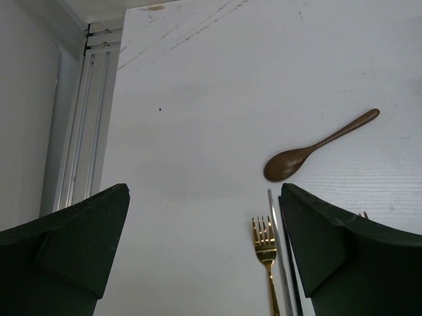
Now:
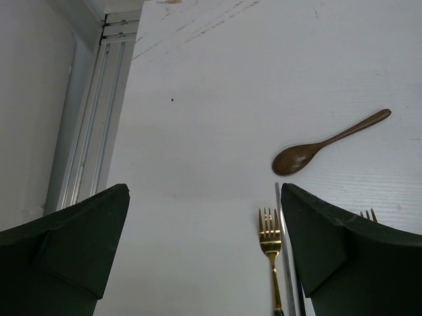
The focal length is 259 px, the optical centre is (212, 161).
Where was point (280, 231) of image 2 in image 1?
[275, 239]
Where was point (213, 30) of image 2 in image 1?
[198, 36]
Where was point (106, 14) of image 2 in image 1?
[89, 24]
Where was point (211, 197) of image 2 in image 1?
[205, 206]
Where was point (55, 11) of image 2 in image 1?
[36, 23]
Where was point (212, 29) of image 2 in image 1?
[197, 35]
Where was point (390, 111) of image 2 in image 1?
[378, 111]
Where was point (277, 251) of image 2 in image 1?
[272, 259]
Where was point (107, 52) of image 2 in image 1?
[92, 63]
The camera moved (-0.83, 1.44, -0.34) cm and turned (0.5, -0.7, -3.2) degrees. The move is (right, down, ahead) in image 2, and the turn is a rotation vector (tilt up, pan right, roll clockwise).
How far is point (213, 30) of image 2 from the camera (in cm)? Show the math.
Same point in image 1: (198, 36)
Lens distortion: small
With the camera's turn undone = (198, 36) rotated by (-0.5, 0.7, 3.2) degrees = (208, 38)
Parallax in y = 38 - 30 = 8 px, too small to triangulate
Depth ≈ 41.4 cm
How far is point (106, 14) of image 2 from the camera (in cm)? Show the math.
Same point in image 1: (89, 24)
Lens distortion: small
With the camera's turn undone = (89, 24) rotated by (-0.5, 0.7, 3.2) degrees = (101, 21)
Parallax in y = 21 - 14 = 7 px, too small to triangulate
Depth ≈ 49.4 cm
